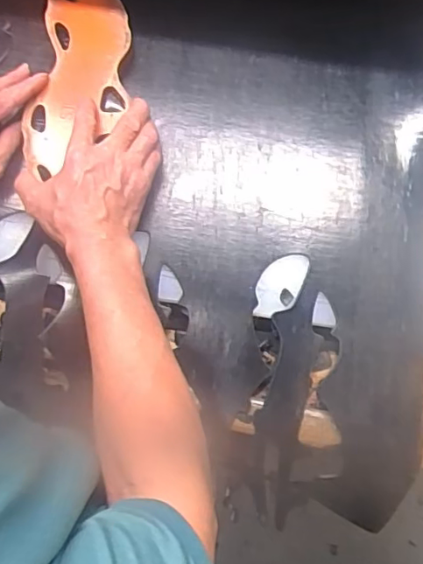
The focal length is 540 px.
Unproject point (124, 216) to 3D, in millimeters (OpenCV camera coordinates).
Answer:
(-79, -60, 494)

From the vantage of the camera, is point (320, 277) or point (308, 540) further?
point (308, 540)

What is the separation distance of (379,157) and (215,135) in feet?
0.562

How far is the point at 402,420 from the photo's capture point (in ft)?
1.618

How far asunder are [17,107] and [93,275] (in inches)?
8.55

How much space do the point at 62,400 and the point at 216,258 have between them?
7.75 inches

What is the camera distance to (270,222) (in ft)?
1.791

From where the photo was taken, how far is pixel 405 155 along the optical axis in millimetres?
555

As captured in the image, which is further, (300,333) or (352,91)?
(352,91)

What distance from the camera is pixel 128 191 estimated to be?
496 millimetres

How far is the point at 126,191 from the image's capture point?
19.49 inches

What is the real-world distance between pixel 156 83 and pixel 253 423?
1.192 ft

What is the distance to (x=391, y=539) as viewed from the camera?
1305 mm

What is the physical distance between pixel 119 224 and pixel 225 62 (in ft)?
0.747

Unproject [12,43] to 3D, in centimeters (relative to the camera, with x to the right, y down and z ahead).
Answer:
(-21.7, -26.0, 58.5)

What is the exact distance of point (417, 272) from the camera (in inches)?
20.55

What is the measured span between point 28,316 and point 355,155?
0.362 metres

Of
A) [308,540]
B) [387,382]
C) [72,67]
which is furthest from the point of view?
[308,540]

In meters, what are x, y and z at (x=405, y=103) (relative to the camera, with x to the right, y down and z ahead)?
(0.204, -0.188, 0.565)

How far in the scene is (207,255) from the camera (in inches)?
21.09

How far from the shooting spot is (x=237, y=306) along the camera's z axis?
20.54 inches

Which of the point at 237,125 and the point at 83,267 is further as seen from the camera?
the point at 237,125

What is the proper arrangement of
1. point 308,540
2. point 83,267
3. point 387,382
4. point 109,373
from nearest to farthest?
point 109,373 → point 83,267 → point 387,382 → point 308,540
